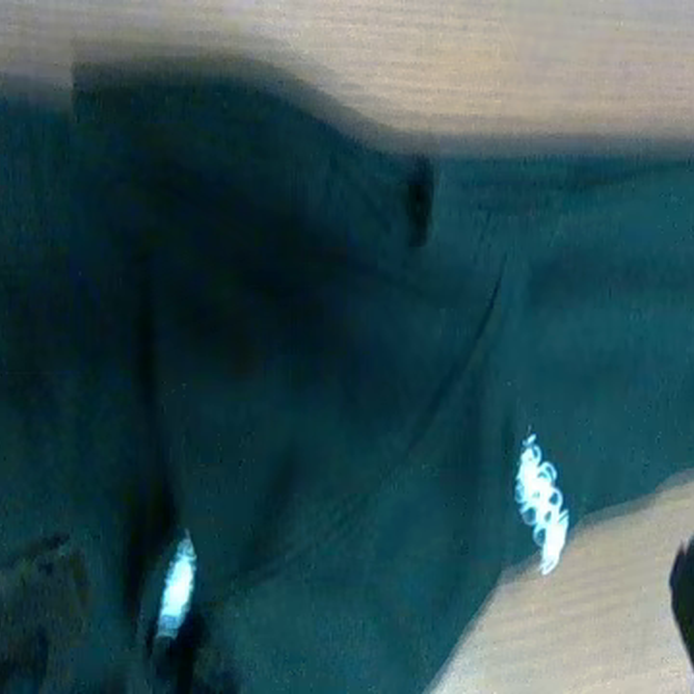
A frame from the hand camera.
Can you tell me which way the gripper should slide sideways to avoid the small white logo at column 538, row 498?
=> left
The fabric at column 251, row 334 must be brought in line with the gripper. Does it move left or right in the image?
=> right
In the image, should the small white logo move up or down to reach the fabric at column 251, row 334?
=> up
